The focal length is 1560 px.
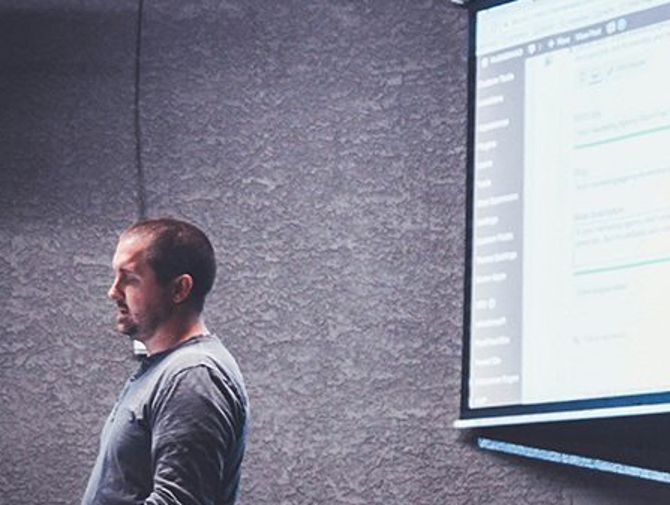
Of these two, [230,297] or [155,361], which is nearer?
[155,361]

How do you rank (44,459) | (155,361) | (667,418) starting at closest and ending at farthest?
1. (155,361)
2. (667,418)
3. (44,459)

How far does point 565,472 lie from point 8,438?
64.1 inches

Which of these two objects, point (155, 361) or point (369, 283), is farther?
point (369, 283)

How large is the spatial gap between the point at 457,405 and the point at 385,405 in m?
0.21

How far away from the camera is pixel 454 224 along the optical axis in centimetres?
451

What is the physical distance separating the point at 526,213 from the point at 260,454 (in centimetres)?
104

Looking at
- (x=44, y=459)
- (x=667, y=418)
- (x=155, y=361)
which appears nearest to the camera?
(x=155, y=361)

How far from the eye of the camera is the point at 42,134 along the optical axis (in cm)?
478

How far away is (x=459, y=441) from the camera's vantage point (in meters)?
4.40

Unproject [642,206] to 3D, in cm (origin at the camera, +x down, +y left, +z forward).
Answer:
(-12, -78, 396)

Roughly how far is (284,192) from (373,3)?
62 centimetres

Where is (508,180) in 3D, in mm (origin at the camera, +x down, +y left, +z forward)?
(-199, -481, 4318)

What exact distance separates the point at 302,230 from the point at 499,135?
66cm

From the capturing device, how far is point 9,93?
4.81m

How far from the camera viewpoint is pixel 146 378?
2926mm

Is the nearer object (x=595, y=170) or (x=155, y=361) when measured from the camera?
(x=155, y=361)

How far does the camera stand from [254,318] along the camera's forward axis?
458 cm

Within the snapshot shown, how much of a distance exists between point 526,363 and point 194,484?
1647 mm

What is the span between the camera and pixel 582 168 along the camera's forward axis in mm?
4127

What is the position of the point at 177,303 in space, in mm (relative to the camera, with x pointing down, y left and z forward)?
(99, 301, 3028)

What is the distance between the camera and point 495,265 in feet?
14.1

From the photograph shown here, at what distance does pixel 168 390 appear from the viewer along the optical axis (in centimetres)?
283
